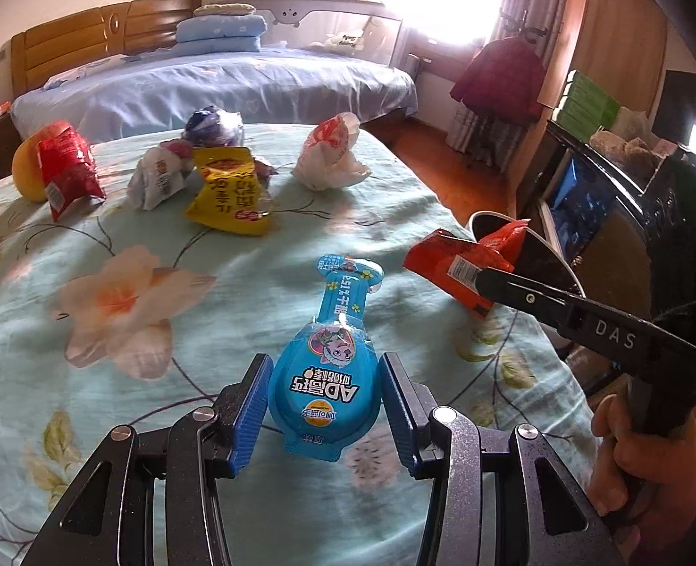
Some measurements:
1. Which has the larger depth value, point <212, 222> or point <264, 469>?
Point <212, 222>
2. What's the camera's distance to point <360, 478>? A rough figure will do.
Approx. 11 cm
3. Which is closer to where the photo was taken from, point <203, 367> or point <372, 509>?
Point <372, 509>
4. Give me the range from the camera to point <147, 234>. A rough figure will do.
Approx. 18 cm
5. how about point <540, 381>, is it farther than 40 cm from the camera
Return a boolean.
False
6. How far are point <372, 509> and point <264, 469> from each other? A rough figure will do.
Approx. 5 cm
